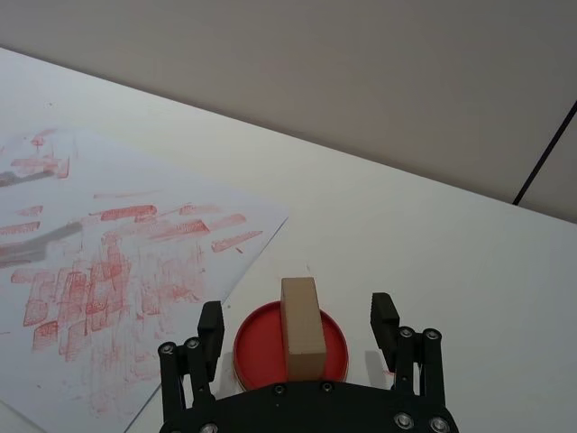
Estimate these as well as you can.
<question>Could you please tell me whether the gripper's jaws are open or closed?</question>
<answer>The gripper's jaws are open, with one on each side of the view.</answer>
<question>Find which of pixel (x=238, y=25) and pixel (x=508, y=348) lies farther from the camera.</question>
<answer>Pixel (x=238, y=25)</answer>
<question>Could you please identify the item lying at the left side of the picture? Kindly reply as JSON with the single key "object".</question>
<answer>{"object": "white sheet of paper with red marks"}</answer>
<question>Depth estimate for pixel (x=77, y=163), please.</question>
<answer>About 31.7 centimetres</answer>
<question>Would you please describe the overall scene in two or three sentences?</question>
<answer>A black gripper reaches over a white table, with a tan rectangular block and a round red item between its fingers. To the left lies white paper covered in red smudges and streaks. A plain pale surface rises behind the table, with a dark line at the right.</answer>
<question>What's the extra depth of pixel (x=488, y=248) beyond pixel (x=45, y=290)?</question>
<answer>About 6.5 centimetres</answer>
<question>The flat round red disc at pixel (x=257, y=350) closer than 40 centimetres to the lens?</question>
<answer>Yes</answer>
